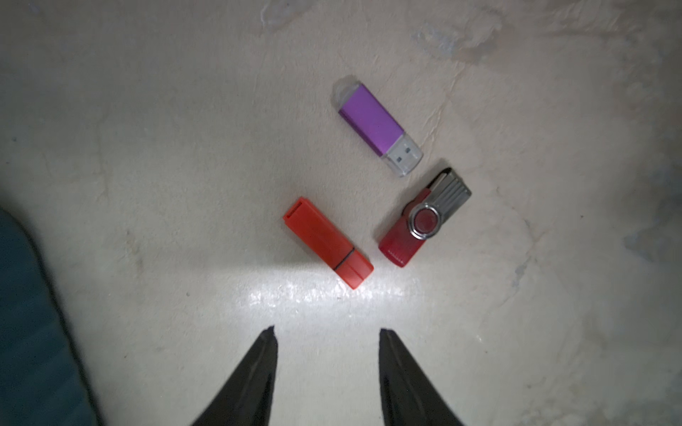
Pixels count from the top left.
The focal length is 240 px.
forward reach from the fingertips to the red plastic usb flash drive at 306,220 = 4 cm
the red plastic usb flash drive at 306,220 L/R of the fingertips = left
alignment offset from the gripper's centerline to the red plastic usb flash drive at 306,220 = left: 1 cm, then up: 3 cm
